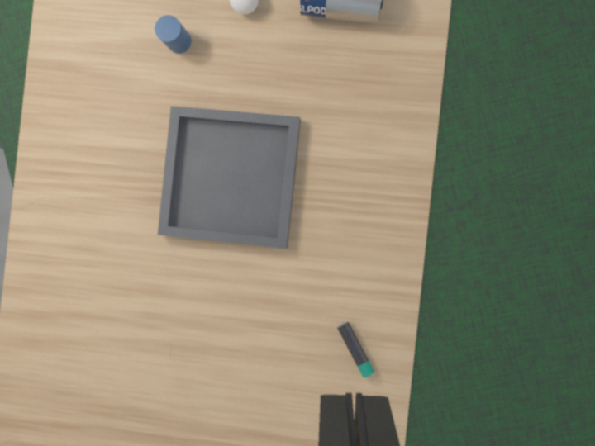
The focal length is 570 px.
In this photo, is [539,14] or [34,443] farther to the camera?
[34,443]

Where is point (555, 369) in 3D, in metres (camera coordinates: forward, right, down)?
(0.442, 0.199, 0.113)

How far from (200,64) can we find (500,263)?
0.946 ft

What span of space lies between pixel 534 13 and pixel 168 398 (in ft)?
1.38

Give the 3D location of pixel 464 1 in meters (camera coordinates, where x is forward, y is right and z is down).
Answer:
(0.453, 0.131, -0.175)

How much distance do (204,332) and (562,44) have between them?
36.2 centimetres

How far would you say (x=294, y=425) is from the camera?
18.06 inches

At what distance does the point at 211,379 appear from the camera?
1.527 ft

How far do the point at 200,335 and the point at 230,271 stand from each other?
58 mm

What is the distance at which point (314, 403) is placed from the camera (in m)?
0.46

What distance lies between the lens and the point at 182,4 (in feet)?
1.55

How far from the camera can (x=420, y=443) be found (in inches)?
17.76

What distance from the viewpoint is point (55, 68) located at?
1.578 feet

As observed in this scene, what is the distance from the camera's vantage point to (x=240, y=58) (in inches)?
18.38

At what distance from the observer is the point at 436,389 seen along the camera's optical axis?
1.478 feet

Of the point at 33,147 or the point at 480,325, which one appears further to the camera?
the point at 33,147
